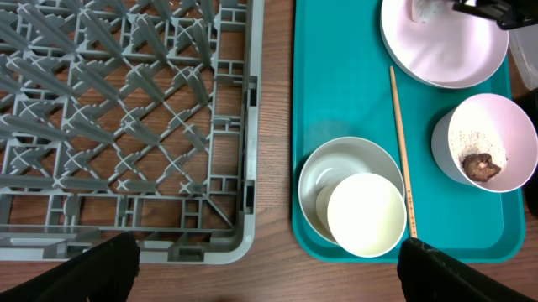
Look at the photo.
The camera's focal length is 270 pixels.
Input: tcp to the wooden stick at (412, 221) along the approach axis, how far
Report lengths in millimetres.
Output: 199 mm.
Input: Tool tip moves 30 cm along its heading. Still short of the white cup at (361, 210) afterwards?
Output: No.
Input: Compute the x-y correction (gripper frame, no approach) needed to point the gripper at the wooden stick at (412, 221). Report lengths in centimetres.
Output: 18.0 cm to the right, 15.7 cm down.
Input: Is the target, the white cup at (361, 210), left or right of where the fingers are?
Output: Right.
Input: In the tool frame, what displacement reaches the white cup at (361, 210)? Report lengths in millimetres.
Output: 86 mm to the right, 88 mm down, 132 mm forward.
